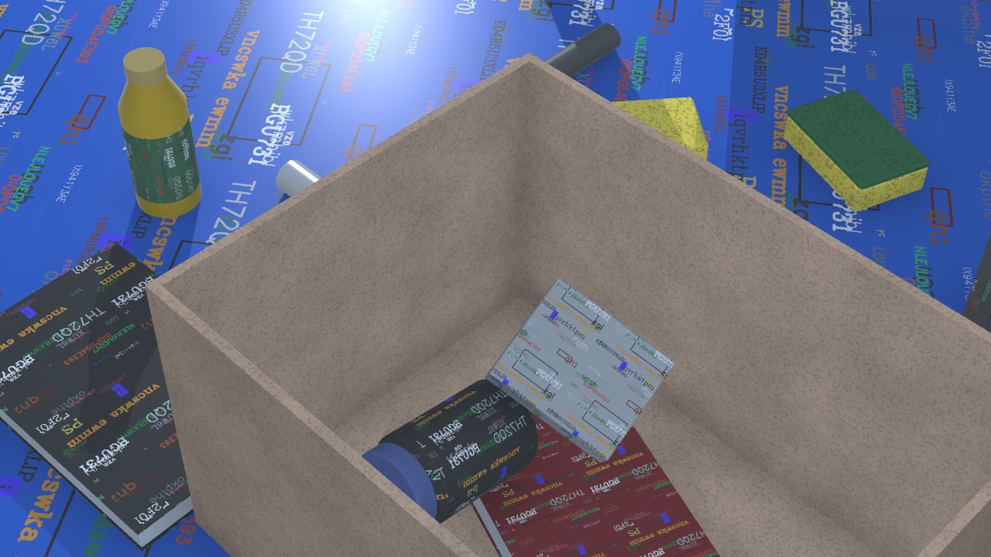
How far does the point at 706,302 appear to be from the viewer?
0.950 m

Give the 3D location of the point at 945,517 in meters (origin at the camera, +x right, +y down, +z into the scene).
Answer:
(0.267, 0.142, 0.889)

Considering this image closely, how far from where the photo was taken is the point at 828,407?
915 mm

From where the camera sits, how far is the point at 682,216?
3.029 ft

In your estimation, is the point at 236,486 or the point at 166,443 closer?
the point at 236,486

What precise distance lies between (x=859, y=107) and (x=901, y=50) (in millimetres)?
138

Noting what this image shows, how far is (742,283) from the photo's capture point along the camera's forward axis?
914mm

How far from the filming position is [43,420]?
100.0cm

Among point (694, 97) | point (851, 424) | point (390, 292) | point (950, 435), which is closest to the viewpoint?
point (950, 435)

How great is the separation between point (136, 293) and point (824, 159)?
547 mm

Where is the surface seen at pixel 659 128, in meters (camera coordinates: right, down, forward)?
(0.131, -0.121, 1.198)

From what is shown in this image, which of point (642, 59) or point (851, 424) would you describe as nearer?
point (851, 424)

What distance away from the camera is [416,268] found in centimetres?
98.6

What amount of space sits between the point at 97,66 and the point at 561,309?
0.582 metres

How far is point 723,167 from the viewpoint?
1220 millimetres

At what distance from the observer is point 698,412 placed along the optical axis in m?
1.019

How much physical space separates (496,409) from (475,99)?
0.194 metres
